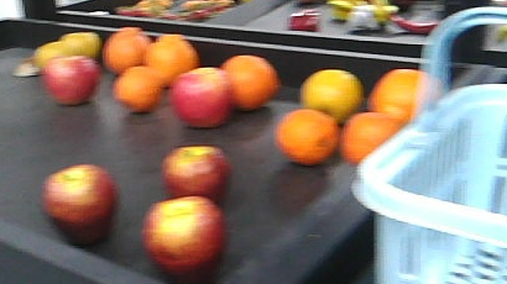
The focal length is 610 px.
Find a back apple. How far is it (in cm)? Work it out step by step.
Pixel: (195, 172)
Endpoints: (162, 168), (227, 174)
Apparent size = √((227 − 162)² + (174 − 168)²) = 65 px
Physical size ≈ 7.2 cm
Distance from the camera = focal length × physical size / apparent size = 610 × 7.2 / 65 = 67.6 cm
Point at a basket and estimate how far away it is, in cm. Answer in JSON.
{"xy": [489, 242], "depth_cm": 36.9}
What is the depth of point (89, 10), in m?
1.738
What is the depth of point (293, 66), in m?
1.119
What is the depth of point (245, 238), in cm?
65.3
